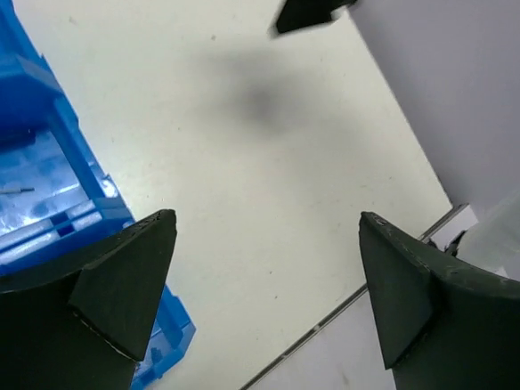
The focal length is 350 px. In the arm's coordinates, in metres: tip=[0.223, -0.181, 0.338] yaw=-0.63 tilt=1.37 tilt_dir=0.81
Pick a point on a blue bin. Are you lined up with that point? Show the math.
Blue bin: pixel (48, 166)
Spot straight below the gripper: (126, 297)
Gap right in the image ≈ -0.110 m
Gap up in the image ≈ 0.134 m
Image right, in the arm's axes = (cos(yaw), sin(yaw)) = (cos(-0.63), sin(-0.63)) = (0.808, -0.589)
Image up, in the arm's axes = (-sin(yaw), cos(yaw)) = (0.589, 0.808)
Move = gap right · image right + gap up · image up = -0.110 · (0.808, -0.589) + 0.134 · (0.589, 0.808) = (-0.010, 0.173) m
New position = tip + move = (0.223, -0.181) + (-0.010, 0.173) = (0.213, -0.008) m
Length of the move = √((-0.010)² + 0.173²) = 0.173 m
Lined up (within 0.02 m)? 0.173 ≥ 0.02, so no
